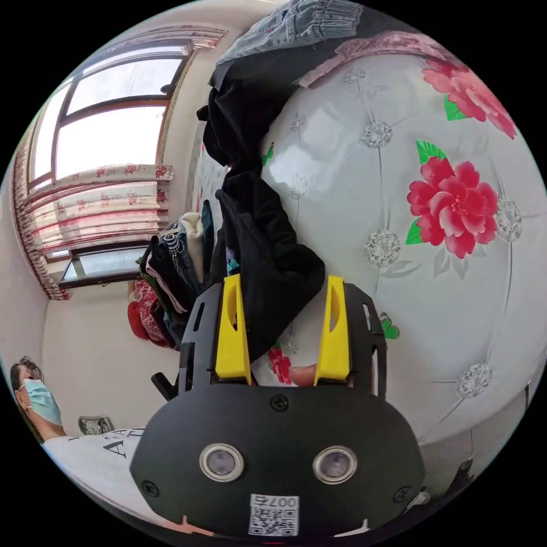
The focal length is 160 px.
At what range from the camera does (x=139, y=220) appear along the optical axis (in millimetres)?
1481

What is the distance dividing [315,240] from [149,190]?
2032mm

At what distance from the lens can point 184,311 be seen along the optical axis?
0.866 metres

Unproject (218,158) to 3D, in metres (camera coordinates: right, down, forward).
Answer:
(-0.180, -0.403, 0.435)

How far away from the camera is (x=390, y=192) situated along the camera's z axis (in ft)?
0.388

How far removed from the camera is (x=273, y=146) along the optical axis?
26.1 cm

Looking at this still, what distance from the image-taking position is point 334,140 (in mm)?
154

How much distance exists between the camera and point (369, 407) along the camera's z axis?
0.126 feet

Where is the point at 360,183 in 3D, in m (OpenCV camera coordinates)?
(0.098, -0.104, 0.142)

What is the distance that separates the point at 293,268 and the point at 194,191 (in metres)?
1.669

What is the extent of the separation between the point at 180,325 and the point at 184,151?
1.744m

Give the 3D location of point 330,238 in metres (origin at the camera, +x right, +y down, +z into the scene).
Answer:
(0.073, -0.049, 0.187)

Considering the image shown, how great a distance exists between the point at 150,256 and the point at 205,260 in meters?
0.280

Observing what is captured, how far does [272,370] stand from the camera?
0.315 meters

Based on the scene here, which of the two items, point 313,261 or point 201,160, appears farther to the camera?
point 201,160

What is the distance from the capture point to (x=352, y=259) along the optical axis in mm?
166

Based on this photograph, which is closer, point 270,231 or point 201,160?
point 270,231

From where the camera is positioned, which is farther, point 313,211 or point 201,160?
point 201,160

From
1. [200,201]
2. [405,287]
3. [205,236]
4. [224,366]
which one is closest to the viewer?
[224,366]

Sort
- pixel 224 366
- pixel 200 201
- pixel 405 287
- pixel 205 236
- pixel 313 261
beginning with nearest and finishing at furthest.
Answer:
pixel 224 366, pixel 405 287, pixel 313 261, pixel 205 236, pixel 200 201

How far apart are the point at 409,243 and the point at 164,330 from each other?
4.055 ft

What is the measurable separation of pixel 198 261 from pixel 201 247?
78mm

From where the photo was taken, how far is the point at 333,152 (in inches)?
6.31
